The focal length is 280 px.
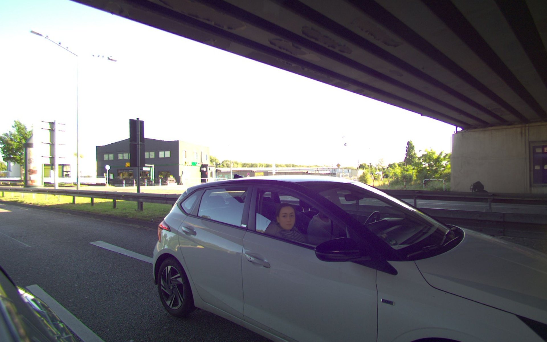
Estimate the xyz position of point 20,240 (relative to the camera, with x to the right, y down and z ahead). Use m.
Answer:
(-6.00, 1.65, 6.84)

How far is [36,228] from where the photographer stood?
27.9 ft

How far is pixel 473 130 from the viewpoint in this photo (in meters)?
20.9

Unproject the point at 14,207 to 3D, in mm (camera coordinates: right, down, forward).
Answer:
(-13603, 1954, 15205)

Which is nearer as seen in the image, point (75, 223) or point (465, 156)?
point (75, 223)

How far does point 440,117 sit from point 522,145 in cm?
631

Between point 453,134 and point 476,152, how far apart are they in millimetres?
2139

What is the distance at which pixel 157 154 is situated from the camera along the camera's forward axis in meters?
49.0

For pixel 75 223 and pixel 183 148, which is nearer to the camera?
pixel 75 223

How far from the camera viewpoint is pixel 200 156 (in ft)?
179

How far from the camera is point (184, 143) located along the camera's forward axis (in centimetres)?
4904

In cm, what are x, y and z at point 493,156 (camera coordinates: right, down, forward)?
(1572, -90, 1995)

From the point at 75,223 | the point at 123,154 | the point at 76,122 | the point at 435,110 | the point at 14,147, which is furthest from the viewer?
the point at 123,154

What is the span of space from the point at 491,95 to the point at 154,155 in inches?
1832

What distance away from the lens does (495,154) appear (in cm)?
1988

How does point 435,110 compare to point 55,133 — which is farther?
point 55,133

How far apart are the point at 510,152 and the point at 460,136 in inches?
122

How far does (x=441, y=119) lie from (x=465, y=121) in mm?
4643

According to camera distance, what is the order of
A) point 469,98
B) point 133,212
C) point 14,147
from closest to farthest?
1. point 133,212
2. point 469,98
3. point 14,147

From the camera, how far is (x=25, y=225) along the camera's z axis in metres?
8.95

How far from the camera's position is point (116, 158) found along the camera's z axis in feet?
169

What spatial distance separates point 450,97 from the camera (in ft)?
44.3

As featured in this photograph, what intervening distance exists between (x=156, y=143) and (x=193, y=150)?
6474 millimetres
